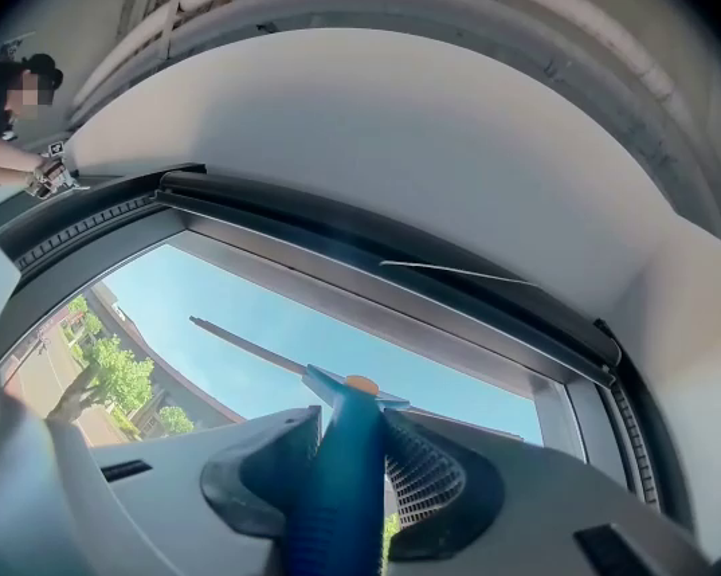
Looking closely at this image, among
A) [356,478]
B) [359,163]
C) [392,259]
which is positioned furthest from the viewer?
[359,163]

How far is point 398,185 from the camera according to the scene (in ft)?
0.910

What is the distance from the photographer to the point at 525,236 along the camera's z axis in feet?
0.824

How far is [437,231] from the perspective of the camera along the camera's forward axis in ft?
0.959

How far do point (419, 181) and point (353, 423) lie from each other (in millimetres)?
294

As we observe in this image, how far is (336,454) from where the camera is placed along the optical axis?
7.6 centimetres

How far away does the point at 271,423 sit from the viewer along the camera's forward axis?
7.1 centimetres

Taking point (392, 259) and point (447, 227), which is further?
point (447, 227)

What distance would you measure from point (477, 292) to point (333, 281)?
0.598 feet

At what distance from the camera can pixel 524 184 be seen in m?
0.221

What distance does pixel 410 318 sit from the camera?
284mm

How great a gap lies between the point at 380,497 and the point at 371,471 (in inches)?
0.51

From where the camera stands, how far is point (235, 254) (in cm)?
31.7

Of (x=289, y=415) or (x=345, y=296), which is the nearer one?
(x=289, y=415)

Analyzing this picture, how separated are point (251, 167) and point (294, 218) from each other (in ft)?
0.705

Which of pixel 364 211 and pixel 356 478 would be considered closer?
pixel 356 478

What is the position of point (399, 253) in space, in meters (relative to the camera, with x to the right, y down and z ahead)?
(0.040, -0.036, 0.205)

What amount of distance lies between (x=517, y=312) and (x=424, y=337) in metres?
0.142

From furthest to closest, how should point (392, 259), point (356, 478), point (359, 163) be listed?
point (359, 163), point (392, 259), point (356, 478)

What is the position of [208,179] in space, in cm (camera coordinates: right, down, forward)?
(-22.8, -17.3, 24.8)

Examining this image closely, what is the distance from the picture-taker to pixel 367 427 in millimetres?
91

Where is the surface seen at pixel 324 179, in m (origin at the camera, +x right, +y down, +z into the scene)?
(-0.056, -0.173, 0.301)

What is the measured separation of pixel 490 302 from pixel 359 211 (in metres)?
0.178
